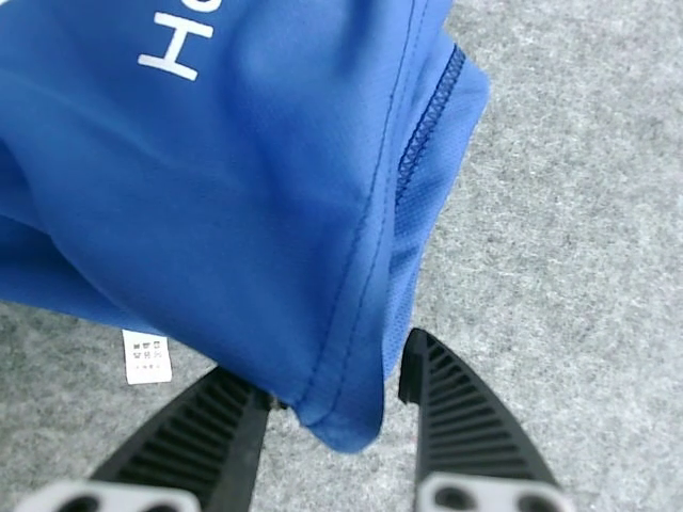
1. Please report the distance between the lens and the surface at (608, 228).
7 inches.
2. Let me know the depth of the surface at (660, 331).
7 inches.
3. Tell me how far into the scene the surface at (668, 486) sits, measured from the camera.
7 inches.
4. Can you measure the surface at (668, 486) to the surface at (667, 161)?
5 inches.
5. How far away does the surface at (304, 477) sit from the point where this was shot?
7 inches.
